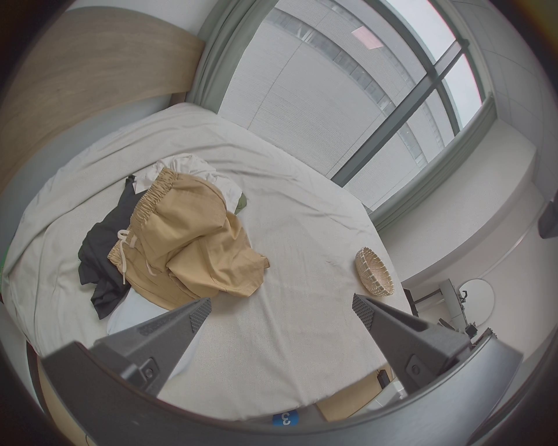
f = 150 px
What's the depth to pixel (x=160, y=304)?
Roughly 0.205 meters.

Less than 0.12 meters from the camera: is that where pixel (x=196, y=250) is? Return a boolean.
False

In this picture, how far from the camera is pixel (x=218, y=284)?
Roughly 0.261 meters.

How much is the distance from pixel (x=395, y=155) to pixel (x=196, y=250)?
Roughly 1.850 meters.

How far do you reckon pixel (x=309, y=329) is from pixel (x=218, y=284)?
Roughly 0.287 meters.

